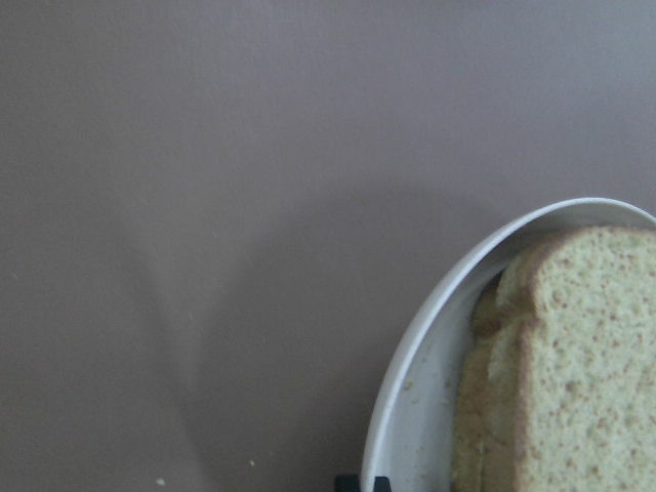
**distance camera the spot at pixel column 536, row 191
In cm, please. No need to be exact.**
About 26 cm

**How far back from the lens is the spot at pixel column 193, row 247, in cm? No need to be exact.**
About 19 cm

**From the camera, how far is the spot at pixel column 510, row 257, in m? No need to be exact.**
About 0.20 m

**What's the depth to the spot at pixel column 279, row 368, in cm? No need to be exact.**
About 20 cm

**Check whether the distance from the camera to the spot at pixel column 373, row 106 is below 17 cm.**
No

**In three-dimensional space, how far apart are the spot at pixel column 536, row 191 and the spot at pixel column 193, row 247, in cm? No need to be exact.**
About 18 cm

